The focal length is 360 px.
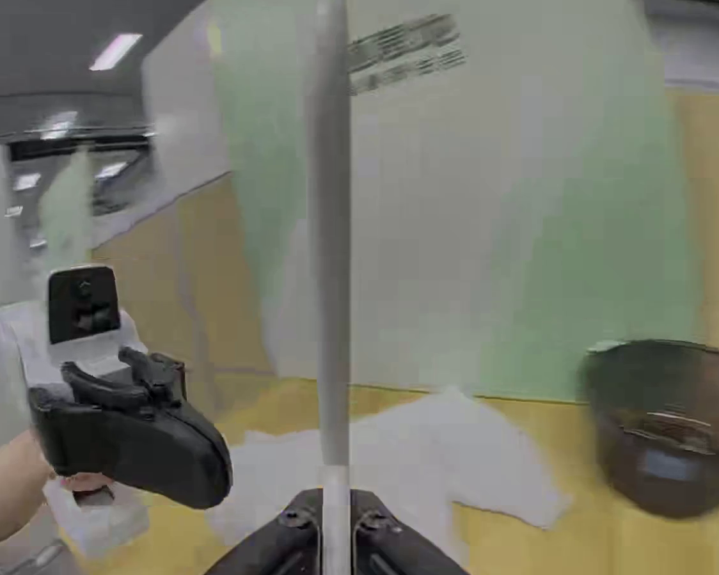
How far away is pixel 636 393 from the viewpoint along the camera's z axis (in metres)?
0.476

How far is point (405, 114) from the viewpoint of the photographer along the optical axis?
768mm

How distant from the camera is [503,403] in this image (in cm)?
74.9

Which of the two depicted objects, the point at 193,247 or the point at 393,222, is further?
the point at 193,247

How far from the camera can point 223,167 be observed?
1080mm

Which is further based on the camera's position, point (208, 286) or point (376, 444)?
point (208, 286)

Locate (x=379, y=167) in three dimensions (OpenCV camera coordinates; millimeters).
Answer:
(47, -282, 827)

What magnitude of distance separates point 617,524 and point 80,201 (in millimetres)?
2764

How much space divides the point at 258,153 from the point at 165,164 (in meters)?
0.546

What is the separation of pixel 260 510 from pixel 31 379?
51.5 cm

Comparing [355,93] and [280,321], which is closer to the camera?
[355,93]

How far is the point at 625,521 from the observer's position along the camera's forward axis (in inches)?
13.61

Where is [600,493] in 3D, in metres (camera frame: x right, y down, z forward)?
(0.380, 0.297, 0.416)

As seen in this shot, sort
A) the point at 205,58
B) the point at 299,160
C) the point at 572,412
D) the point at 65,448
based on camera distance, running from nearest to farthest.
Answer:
the point at 65,448 → the point at 572,412 → the point at 299,160 → the point at 205,58

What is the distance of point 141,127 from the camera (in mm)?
5603

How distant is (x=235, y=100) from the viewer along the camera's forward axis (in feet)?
3.278

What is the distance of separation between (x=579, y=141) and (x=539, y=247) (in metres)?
0.232

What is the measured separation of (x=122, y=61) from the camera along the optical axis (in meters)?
4.907

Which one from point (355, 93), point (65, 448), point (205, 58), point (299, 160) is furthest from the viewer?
point (205, 58)

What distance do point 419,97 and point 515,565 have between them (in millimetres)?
871

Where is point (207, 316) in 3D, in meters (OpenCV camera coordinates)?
(-0.563, 0.099, 1.268)

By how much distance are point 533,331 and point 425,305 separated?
250 mm

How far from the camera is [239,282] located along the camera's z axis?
44.54 inches
